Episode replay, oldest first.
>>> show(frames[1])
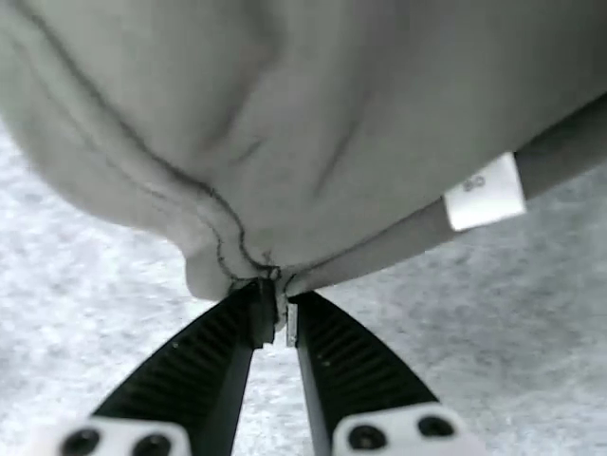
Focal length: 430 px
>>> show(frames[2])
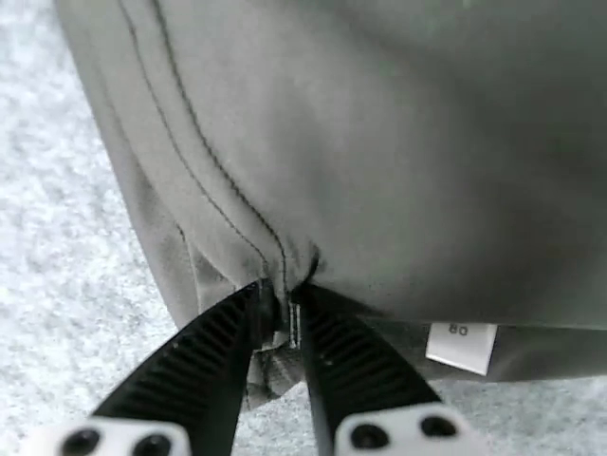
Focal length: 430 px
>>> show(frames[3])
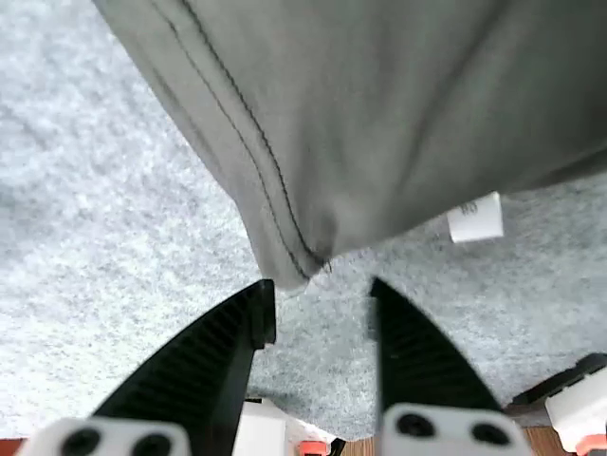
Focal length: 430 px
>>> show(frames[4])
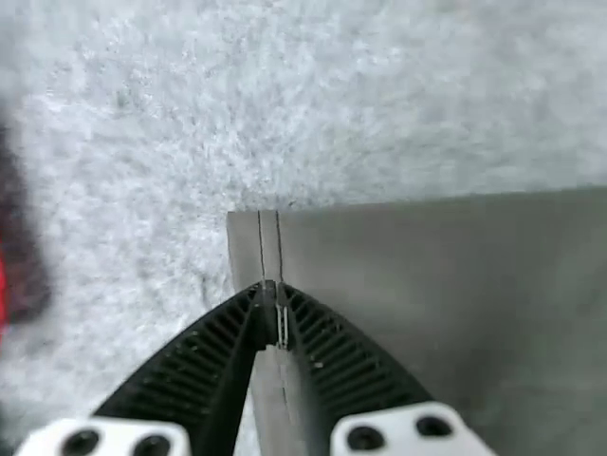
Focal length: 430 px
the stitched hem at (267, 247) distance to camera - 0.167m
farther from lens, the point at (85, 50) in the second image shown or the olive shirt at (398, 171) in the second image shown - the olive shirt at (398, 171) in the second image shown
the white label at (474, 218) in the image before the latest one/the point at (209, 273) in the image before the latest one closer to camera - the white label at (474, 218) in the image before the latest one
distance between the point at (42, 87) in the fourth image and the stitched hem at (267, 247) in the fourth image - 0.105m
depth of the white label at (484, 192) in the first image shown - 0.102m
